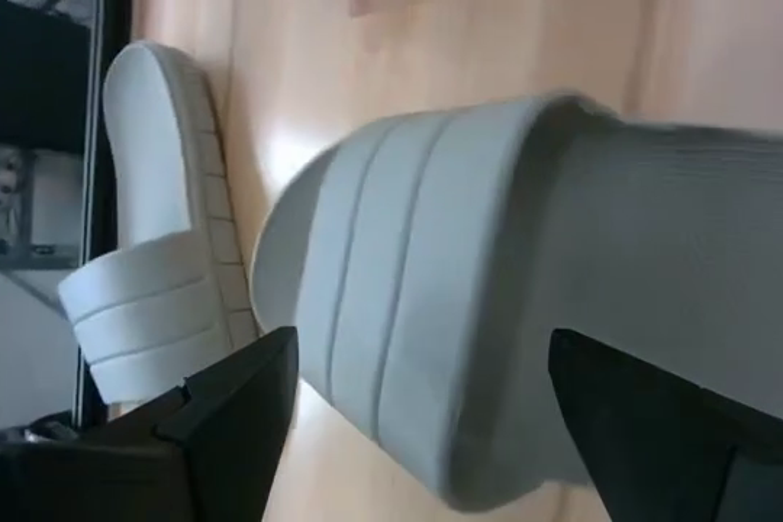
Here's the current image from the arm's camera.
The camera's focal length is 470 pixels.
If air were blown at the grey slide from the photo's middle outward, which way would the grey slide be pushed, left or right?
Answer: right
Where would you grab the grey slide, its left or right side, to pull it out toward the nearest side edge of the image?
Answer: right
